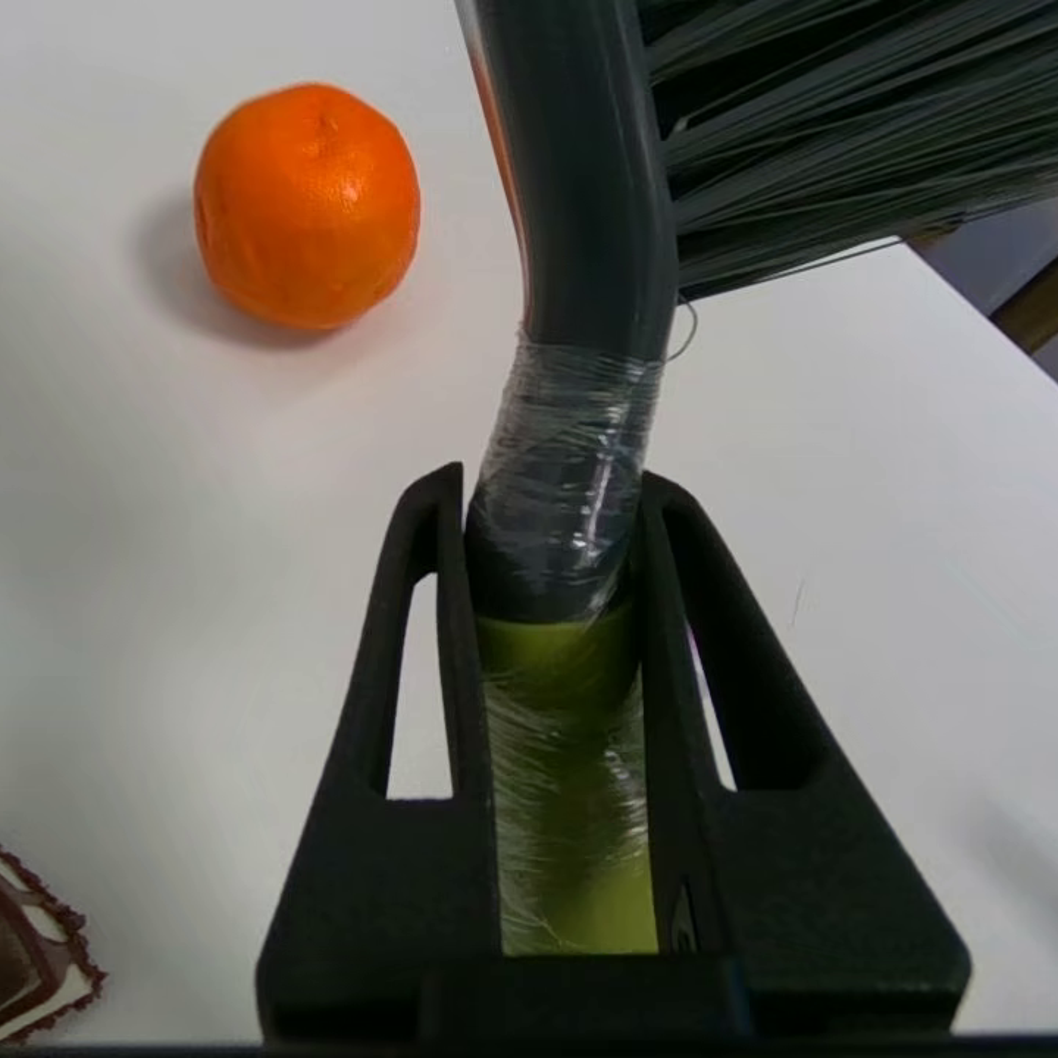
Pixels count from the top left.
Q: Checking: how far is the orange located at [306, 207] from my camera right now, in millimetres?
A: 279 millimetres
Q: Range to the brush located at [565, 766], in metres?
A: 0.112 metres
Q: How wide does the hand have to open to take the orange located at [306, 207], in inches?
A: 2.7 inches
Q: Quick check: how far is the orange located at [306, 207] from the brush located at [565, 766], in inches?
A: 8.6 inches
